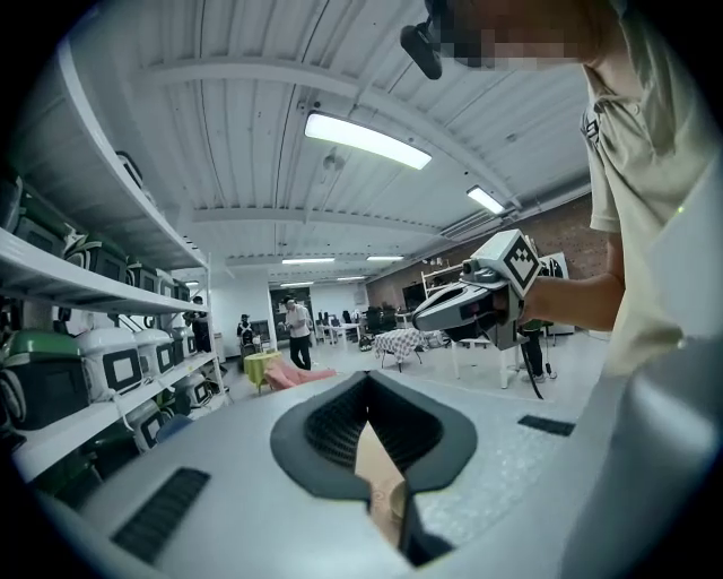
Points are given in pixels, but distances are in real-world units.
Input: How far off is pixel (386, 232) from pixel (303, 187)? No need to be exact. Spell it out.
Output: two hundred thirty-three centimetres
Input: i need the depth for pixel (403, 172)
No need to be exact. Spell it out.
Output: two hundred three centimetres
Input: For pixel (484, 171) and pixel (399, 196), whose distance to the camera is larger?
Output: pixel (399, 196)
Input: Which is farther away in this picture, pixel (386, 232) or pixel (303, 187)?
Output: pixel (386, 232)
